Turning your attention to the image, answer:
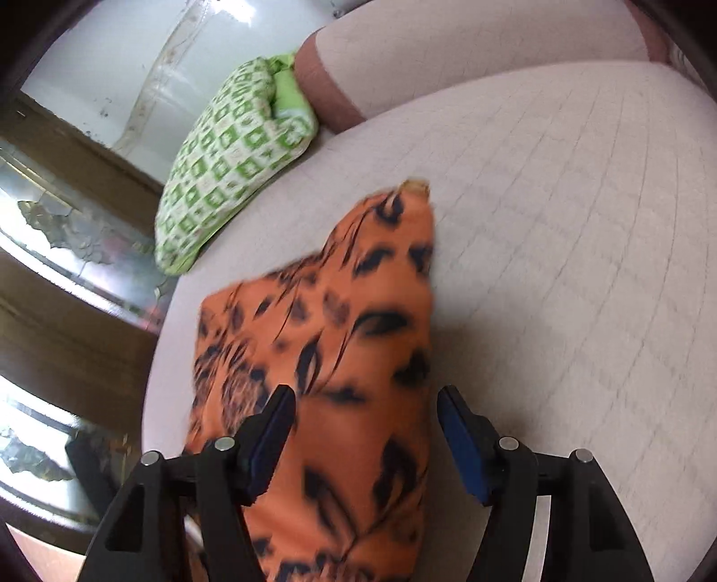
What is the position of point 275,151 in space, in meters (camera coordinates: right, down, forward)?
(-0.144, -0.264, 0.381)

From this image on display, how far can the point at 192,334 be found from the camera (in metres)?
0.432

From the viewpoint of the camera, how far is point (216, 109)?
368mm

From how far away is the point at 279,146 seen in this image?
37.4 cm

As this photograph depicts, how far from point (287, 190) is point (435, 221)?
11.79 inches

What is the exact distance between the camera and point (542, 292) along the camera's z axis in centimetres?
14.2

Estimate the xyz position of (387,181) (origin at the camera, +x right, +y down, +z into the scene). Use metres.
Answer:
(0.027, -0.147, 0.282)

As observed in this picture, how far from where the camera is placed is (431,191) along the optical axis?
0.767 ft

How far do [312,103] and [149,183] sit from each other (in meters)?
0.864

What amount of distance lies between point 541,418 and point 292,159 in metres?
0.479

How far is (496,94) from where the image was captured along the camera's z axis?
243 mm

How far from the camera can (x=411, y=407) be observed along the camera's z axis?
116 millimetres

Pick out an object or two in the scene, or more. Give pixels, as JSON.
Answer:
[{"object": "garment", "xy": [341, 340]}]

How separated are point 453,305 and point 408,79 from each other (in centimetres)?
39.6

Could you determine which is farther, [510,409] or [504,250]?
[504,250]

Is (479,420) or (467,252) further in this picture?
(467,252)

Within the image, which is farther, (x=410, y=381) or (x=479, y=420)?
(x=410, y=381)

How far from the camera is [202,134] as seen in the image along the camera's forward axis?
0.382 metres
